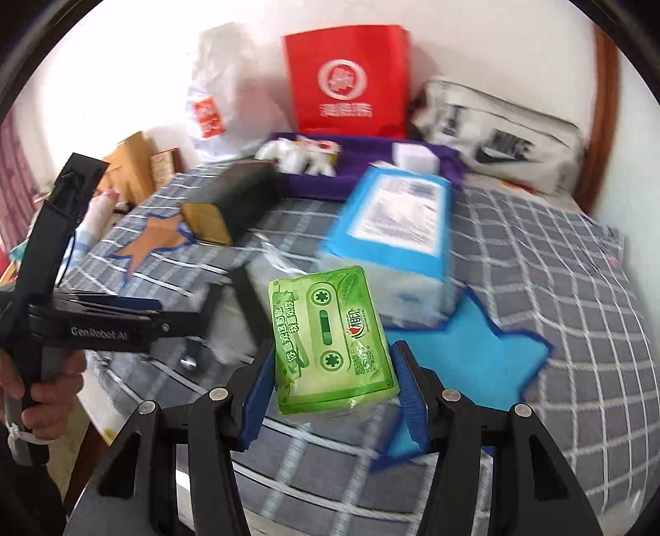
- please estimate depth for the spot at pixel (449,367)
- ~16.3 cm
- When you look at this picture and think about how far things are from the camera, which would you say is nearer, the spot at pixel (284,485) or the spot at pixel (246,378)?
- The spot at pixel (246,378)
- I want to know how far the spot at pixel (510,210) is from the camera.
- ~30.2 cm
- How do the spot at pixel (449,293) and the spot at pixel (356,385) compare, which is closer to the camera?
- The spot at pixel (356,385)
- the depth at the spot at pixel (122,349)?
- ~10.0 cm
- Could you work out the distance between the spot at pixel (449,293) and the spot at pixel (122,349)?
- ~24.8 cm
